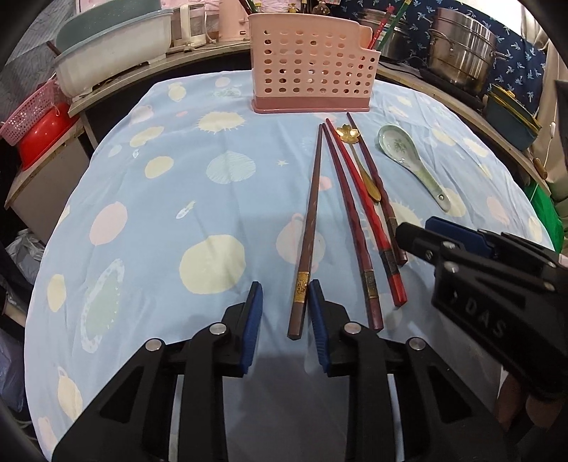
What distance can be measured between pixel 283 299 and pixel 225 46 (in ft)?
2.447

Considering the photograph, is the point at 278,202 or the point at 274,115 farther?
the point at 274,115

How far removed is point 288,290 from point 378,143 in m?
0.211

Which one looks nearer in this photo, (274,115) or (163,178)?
(163,178)

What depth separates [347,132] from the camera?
228 mm

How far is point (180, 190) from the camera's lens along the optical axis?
17.4cm

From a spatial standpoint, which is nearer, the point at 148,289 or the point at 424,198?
the point at 148,289

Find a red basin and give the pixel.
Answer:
[39,132]

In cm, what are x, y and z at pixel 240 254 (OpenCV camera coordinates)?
(-2.9, 1.5, 14.0)

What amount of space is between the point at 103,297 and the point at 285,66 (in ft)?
1.008

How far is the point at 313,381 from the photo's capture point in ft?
0.308

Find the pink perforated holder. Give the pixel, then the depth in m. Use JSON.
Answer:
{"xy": [312, 71], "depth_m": 0.233}

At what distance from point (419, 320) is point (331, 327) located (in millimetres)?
79

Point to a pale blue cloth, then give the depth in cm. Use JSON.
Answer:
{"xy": [142, 220], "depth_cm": 15.2}

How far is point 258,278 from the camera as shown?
131mm

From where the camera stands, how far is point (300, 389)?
0.091m

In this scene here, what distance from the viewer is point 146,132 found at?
0.779 feet

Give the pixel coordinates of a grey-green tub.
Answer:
(107, 46)

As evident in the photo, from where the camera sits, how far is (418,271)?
13.5 cm

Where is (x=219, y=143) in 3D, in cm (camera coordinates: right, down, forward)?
(-7.1, -9.5, 21.7)

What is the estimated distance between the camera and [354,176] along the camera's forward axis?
188 millimetres
